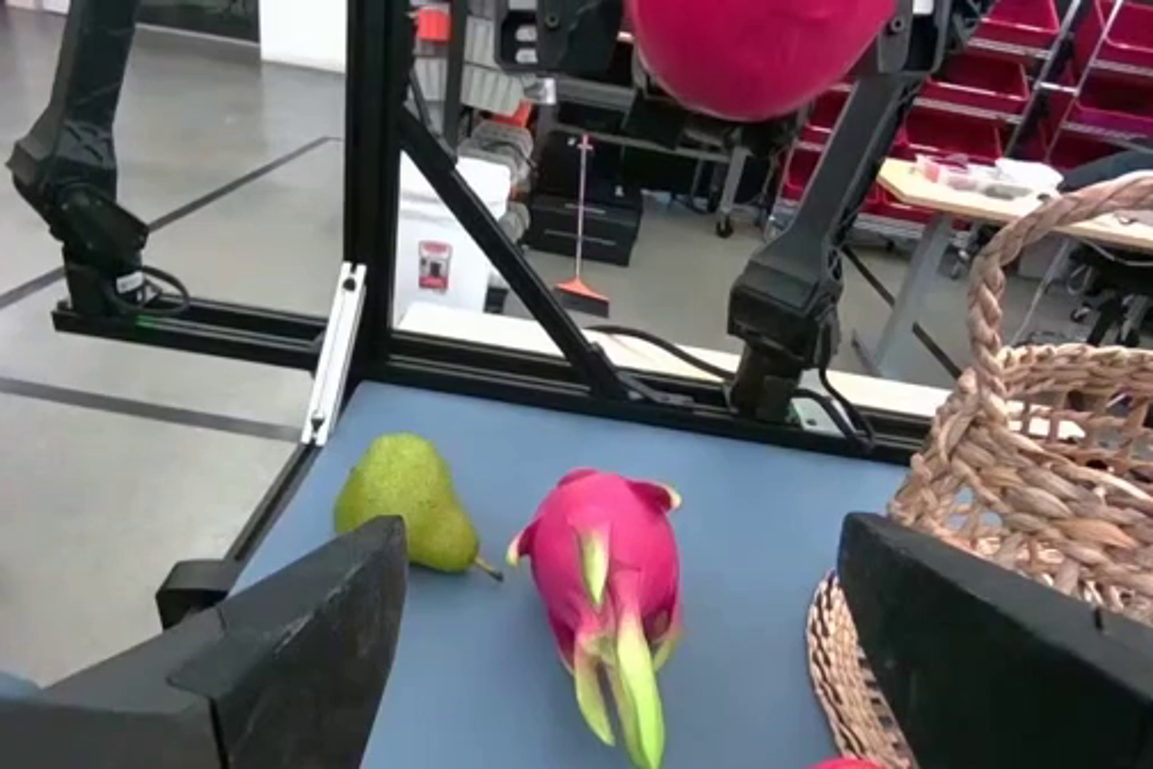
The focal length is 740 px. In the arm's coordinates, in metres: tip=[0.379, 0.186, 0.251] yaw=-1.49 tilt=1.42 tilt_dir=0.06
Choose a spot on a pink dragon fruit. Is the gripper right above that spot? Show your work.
Pink dragon fruit: pixel (598, 582)
Where the gripper would land: below the picture
Gap right in the picture ~ 0.035 m
Gap up in the picture ~ 0.191 m
Picture right, in the arm's axes = (cos(yaw), sin(yaw)) = (cos(-1.49), sin(-1.49)) = (0.081, -0.997)
Picture up, in the arm's axes = (-sin(yaw), cos(yaw)) = (0.997, 0.081)
Move = gap right * picture right + gap up * picture up = 0.035 * (0.081, -0.997) + 0.191 * (0.997, 0.081) = (0.193, -0.019) m
New position = tip + move = (0.379, 0.186) + (0.193, -0.019) = (0.572, 0.167) m
Distance to move = sqrt(0.193**2 + (-0.019)**2) = 0.194 m
Lined up (within 0.02 m)? 0.194 >= 0.02, so no
